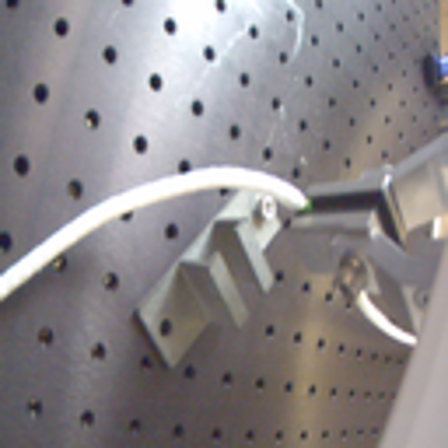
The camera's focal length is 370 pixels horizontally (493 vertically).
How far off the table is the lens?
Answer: ~15.9 centimeters
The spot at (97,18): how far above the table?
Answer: ~0.0 centimeters
